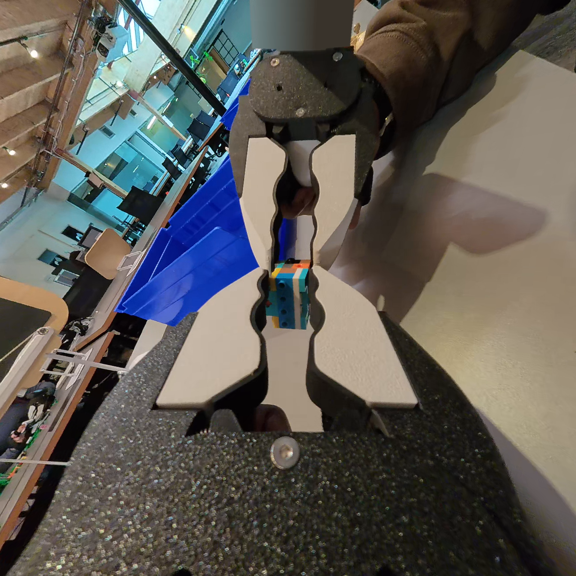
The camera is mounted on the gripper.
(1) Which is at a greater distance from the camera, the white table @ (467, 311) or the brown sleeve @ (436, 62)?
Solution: the brown sleeve
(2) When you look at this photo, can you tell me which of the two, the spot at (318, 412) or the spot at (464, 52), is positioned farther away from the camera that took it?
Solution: the spot at (464, 52)
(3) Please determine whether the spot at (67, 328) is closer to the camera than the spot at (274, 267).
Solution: no
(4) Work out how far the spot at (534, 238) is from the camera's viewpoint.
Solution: ~5.9 in
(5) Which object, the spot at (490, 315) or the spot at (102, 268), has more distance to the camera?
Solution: the spot at (102, 268)
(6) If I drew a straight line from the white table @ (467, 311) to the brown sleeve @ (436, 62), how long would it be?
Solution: ~8.9 in
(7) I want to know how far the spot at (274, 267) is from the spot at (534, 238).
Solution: ~6.4 in
